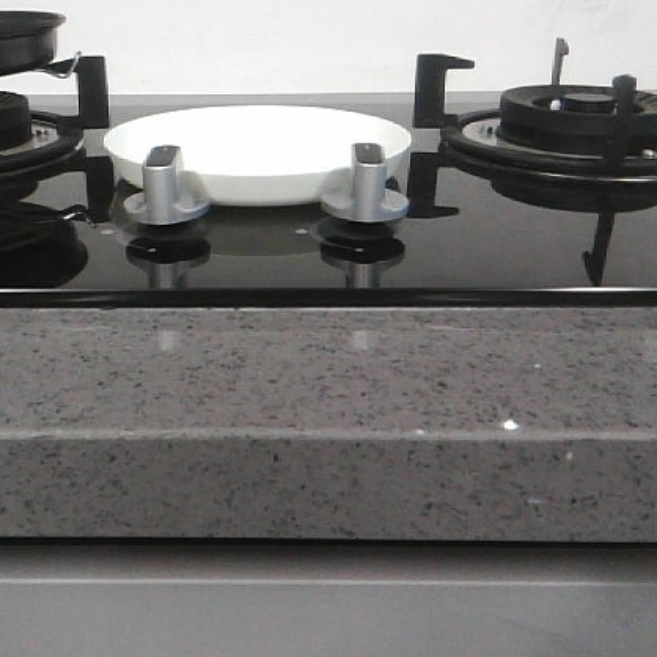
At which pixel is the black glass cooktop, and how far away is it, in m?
(219, 201), 0.397 m
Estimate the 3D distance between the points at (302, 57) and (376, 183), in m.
0.470
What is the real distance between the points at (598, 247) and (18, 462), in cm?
77.4
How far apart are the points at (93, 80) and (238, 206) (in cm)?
19.2
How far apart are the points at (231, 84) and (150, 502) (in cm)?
61.2
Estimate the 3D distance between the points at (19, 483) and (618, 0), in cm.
75.3
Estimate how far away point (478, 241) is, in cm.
83.5
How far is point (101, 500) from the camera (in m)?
0.242
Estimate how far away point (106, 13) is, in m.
0.764
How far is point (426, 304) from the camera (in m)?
0.310
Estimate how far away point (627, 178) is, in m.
0.444
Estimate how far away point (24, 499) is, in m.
0.242
